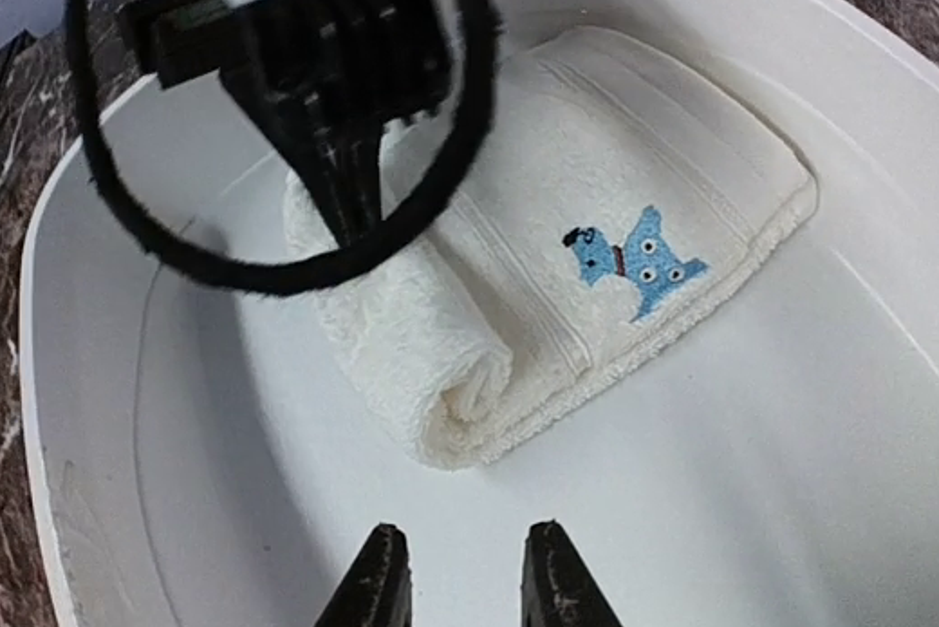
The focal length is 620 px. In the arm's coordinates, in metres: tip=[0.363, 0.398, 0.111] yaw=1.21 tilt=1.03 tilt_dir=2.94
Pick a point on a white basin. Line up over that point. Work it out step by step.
White basin: pixel (815, 488)
Going straight down, the gripper lands at: (549, 565)
Offset right in the image ~ 0.085 m
Offset up in the image ~ 0.014 m
Image right, in the arm's axes = (cos(yaw), sin(yaw)) = (cos(1.21), sin(1.21)) = (0.353, 0.936)
Image up, in the arm's axes = (-sin(yaw), cos(yaw)) = (-0.936, 0.353)
Move = offset right * image right + offset up * image up = 0.085 * (0.353, 0.936) + 0.014 * (-0.936, 0.353) = (0.017, 0.085) m
New position = tip + move = (0.363, 0.398) + (0.017, 0.085) = (0.380, 0.483) m
Length of the move = sqrt(0.017**2 + 0.085**2) = 0.087 m
Lined up before moving (within 0.02 m)? 0.087 >= 0.02, so no
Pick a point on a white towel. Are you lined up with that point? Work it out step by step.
White towel: pixel (622, 199)
Going straight down, the gripper lands at: (549, 565)
Offset right in the image ~ 0.035 m
Offset up in the image ~ 0.119 m
Image right, in the arm's axes = (cos(yaw), sin(yaw)) = (cos(1.21), sin(1.21)) = (0.353, 0.936)
Image up, in the arm's axes = (-sin(yaw), cos(yaw)) = (-0.936, 0.353)
Move = offset right * image right + offset up * image up = 0.035 * (0.353, 0.936) + 0.119 * (-0.936, 0.353) = (-0.099, 0.075) m
New position = tip + move = (0.363, 0.398) + (-0.099, 0.075) = (0.264, 0.473) m
Length of the move = sqrt((-0.099)**2 + 0.075**2) = 0.124 m
Lined up (within 0.02 m)? 0.124 >= 0.02, so no
